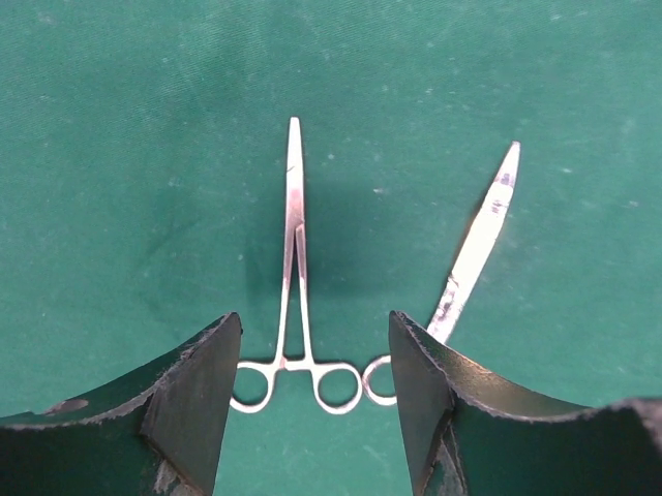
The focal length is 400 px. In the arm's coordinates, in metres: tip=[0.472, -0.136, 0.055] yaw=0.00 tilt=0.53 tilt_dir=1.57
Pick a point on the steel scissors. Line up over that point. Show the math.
Steel scissors: at (483, 231)
Spot straight below the gripper: (318, 282)
Error right in the picture ~ 0.072 m
Error up in the picture ~ 0.024 m
Picture right, in the arm's axes = (cos(yaw), sin(yaw)) = (cos(0.00), sin(0.00)) = (1.000, 0.000)
Picture up, in the arm's axes = (-sin(yaw), cos(yaw)) = (0.000, 1.000)
Move = error right * picture right + error up * picture up = 0.072 * (1.000, 0.000) + 0.024 * (0.000, 1.000) = (0.072, 0.024) m
New position = tip + move = (0.472, -0.136) + (0.072, 0.024) = (0.544, -0.112) m
Length of the move = sqrt(0.072**2 + 0.024**2) = 0.076 m
Lined up already (within 0.02 m)? 0.076 >= 0.02, so no
